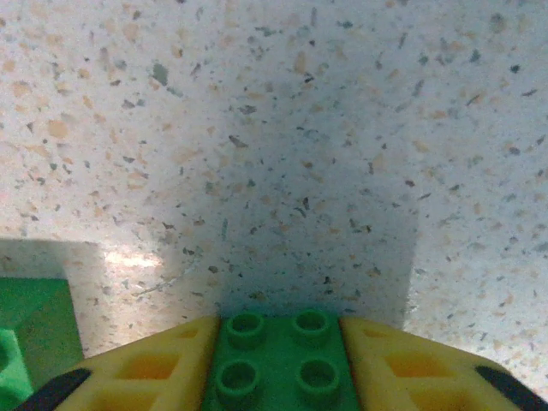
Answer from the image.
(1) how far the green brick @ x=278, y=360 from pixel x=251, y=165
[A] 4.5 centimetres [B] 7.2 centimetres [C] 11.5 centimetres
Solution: A
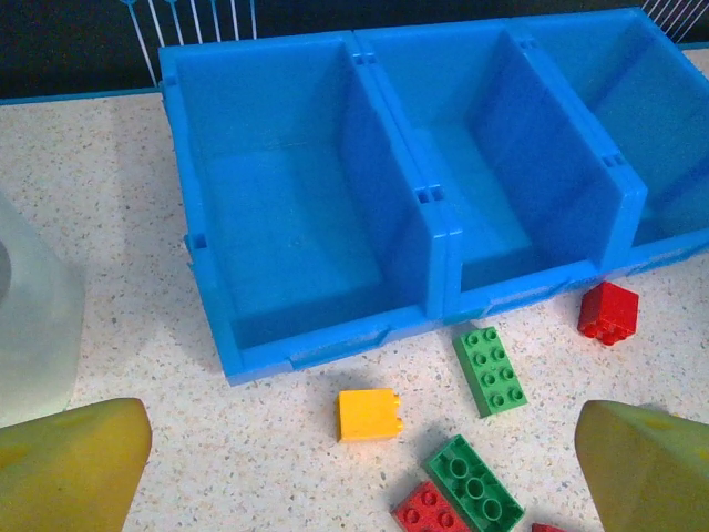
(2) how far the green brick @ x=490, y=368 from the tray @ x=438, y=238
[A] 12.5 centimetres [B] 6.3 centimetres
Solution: A
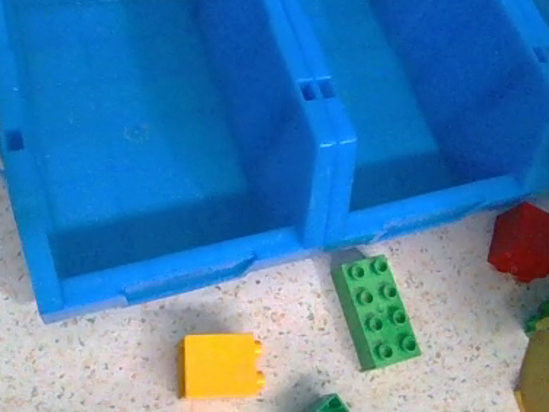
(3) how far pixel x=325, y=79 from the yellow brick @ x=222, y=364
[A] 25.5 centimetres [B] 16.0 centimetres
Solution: B
